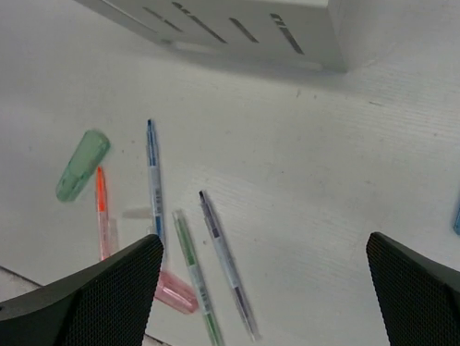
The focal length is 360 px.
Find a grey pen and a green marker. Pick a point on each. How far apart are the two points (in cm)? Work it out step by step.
Grey pen: pixel (226, 263), depth ~ 33.3 cm
Green marker: pixel (82, 165), depth ~ 36.6 cm
Difference in the image plane ~ 17.6 cm
Depth difference = 36.6 - 33.3 = 3.3 cm
Total distance = sqrt(difference in the image plane**2 + depth difference**2) = sqrt(17.6**2 + 3.3**2) = 17.9 cm
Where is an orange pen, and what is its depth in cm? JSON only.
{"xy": [102, 215], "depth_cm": 37.1}
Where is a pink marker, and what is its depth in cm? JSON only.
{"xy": [175, 293], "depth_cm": 34.7}
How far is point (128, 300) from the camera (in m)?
0.110
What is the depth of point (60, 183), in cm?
37.8
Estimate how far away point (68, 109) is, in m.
0.378
